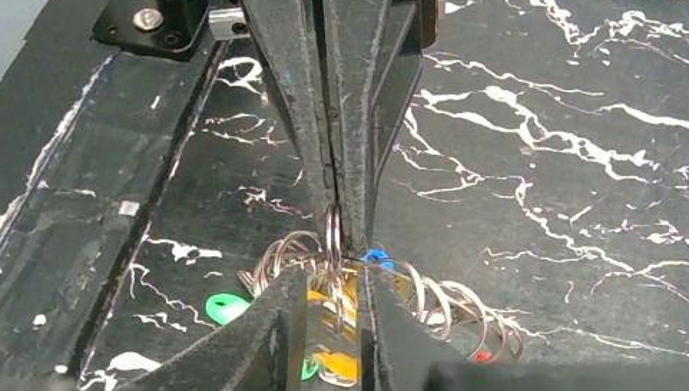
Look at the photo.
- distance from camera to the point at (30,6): 43.7 cm
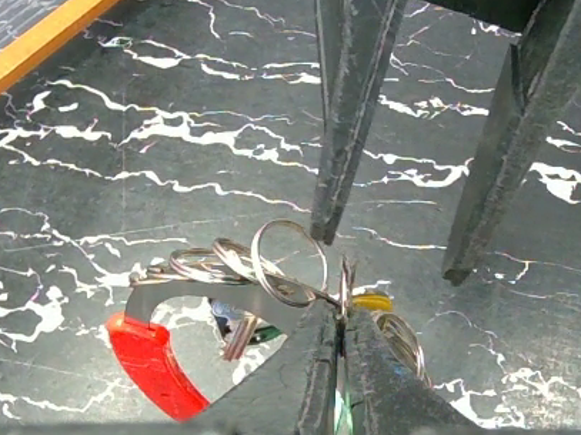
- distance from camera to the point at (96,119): 39.0 cm
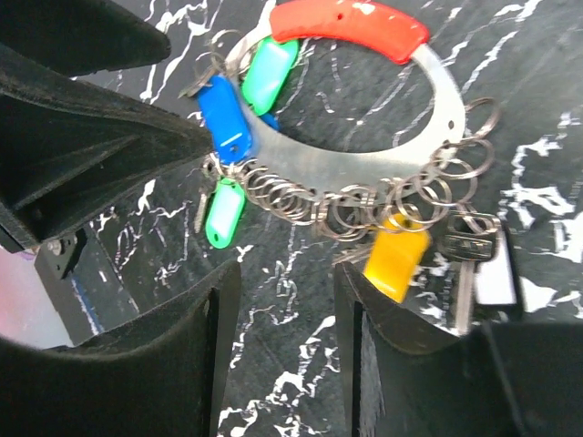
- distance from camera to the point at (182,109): 26.4 cm
